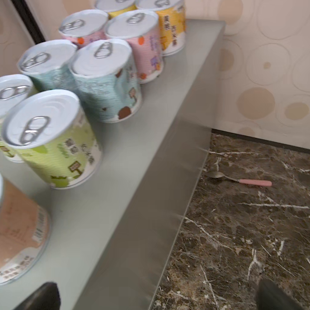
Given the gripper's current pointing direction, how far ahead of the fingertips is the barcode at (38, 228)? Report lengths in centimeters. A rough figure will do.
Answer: approx. 8 centimeters
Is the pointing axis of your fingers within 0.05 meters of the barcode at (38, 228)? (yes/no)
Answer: no
